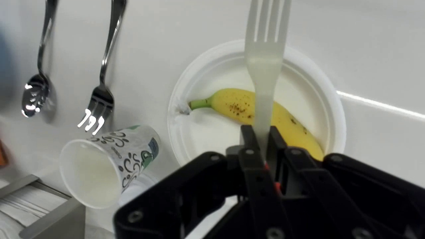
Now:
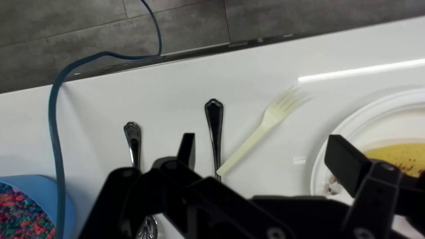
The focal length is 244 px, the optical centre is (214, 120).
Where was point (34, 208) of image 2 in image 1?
out of view
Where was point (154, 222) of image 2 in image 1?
[50, 89]
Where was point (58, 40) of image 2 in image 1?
out of view
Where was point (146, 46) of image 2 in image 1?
out of view
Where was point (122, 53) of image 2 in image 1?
out of view
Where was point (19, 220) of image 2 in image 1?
out of view
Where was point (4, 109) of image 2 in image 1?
out of view
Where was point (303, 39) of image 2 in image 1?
out of view
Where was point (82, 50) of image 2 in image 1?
out of view
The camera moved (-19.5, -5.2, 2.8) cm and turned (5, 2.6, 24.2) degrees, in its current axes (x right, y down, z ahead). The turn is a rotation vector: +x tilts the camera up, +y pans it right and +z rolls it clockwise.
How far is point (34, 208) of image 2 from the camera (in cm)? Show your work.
Same point in image 1: out of view, so can't triangulate
Depth by eye: about 34.8 cm
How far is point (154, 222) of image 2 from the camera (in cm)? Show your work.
Same point in image 1: (50, 89)
Lens distortion: small
With the camera's turn undone = (50, 89) rotated by (-5, -2.6, -24.2) degrees = (39, 184)
Parallax in x = 39 - 154 = -115 px
Pixels from centre = 39 - 214 = -175 px
Depth = (focal length * move right - pixels from centre * move ahead) / parallax = (244 * (-19.5) - (-175) * 2.8) / (-115) = (-4758 - (-490)) / (-115) = -4268 / (-115) = 37.1 cm
